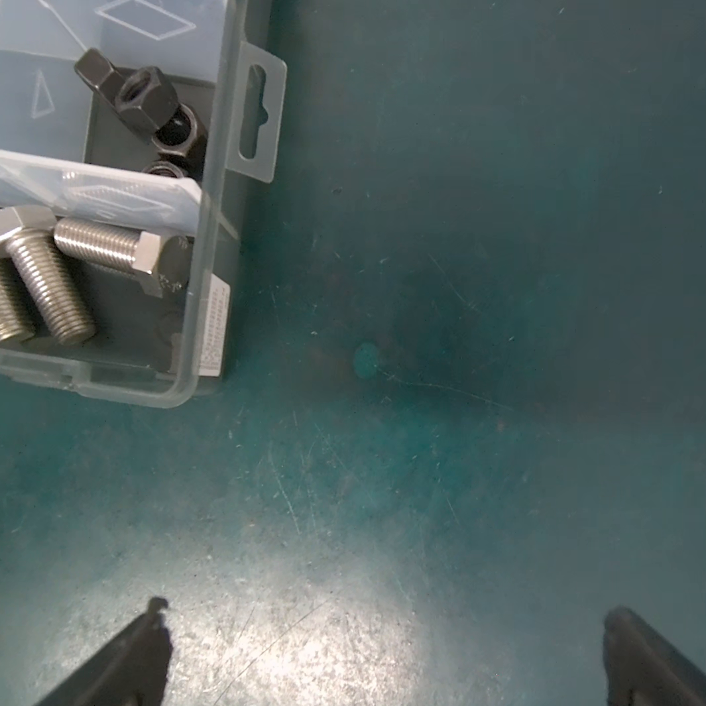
Query: If a waterline drawn on the image rose steadily from its bottom edge, which of the black nut near (146, 102) or the short silver screw near (18, 229) would it reach last?
a. the black nut b. the short silver screw
Result: a.
Query: When the short silver screw near (18, 229) is spotted before the black nut near (146, 102) during a straight side-to-side glance across the photo, toward which side, left or right, is the glance moving?
a. right b. left
Result: a.
Query: In a mirror-image copy of this picture, where would the short silver screw near (18, 229) be relative to the black nut near (146, 102): left or right?
a. left b. right
Result: b.
Query: Treating the picture as a map oriented with north at the top, which is further south: the black nut near (146, 102) or the short silver screw near (18, 229)?
a. the black nut b. the short silver screw
Result: b.
